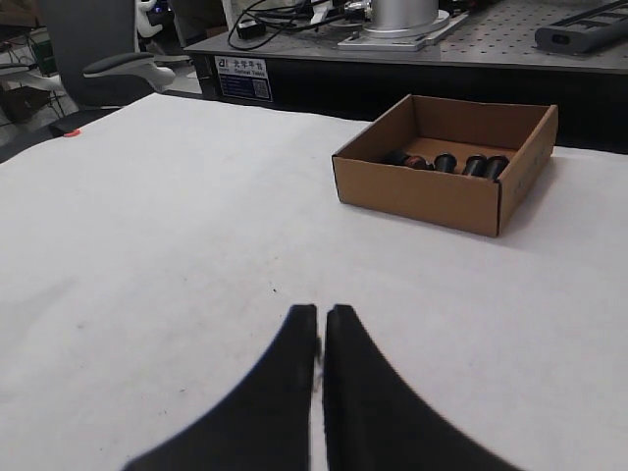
Operator: For point (162,147) and point (61,439), which is farther from the camera?
Robot: point (162,147)
Operator: How long would a straight line from point (308,142) to point (139,107) be, in cm?
Robot: 35.2
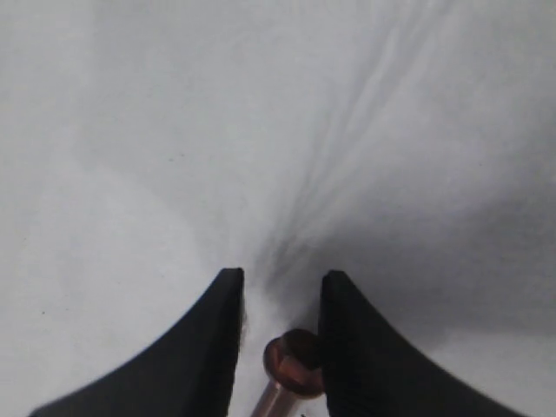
Operator: For point (351,171) and point (132,148), which is farther from the camera?
Robot: point (132,148)
Operator: How long would a straight line from point (132,148) to point (355,168) be, in cm?
Robot: 7.7
